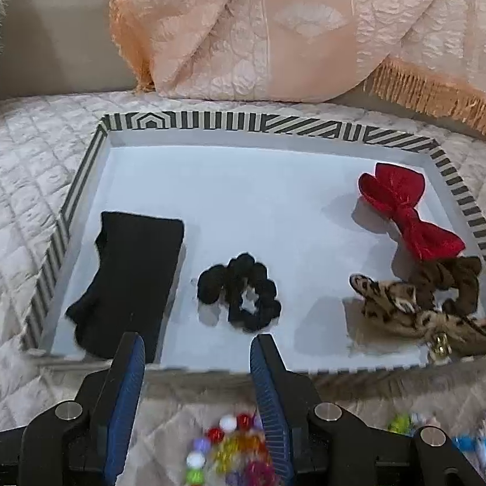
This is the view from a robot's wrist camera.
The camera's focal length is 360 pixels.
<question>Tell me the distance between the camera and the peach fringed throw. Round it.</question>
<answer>roughly 33 cm</answer>
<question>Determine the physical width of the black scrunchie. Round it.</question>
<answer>roughly 5 cm</answer>
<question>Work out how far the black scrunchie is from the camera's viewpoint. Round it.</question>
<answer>roughly 22 cm</answer>
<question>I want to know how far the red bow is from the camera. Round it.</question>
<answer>roughly 25 cm</answer>
